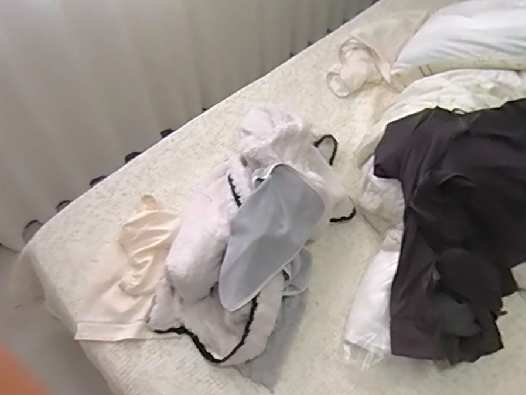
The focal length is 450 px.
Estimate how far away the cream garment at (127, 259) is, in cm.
98.3
